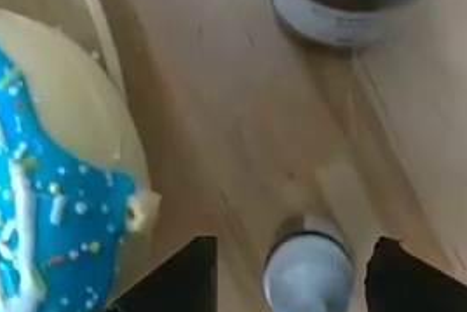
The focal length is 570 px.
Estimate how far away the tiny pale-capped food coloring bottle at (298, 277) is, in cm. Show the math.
True span ≈ 1.7 cm
Edge pixels: (264, 286), (353, 264)
Span in the image = sqrt((353 - 264)^2 + (286 - 264)^2) = 92 px
Depth = focal length * true span / span in the image = 570 * 1.7 / 92 = 10.5 cm
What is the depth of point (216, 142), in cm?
14.2
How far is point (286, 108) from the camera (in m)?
0.14
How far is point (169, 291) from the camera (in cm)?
7.9
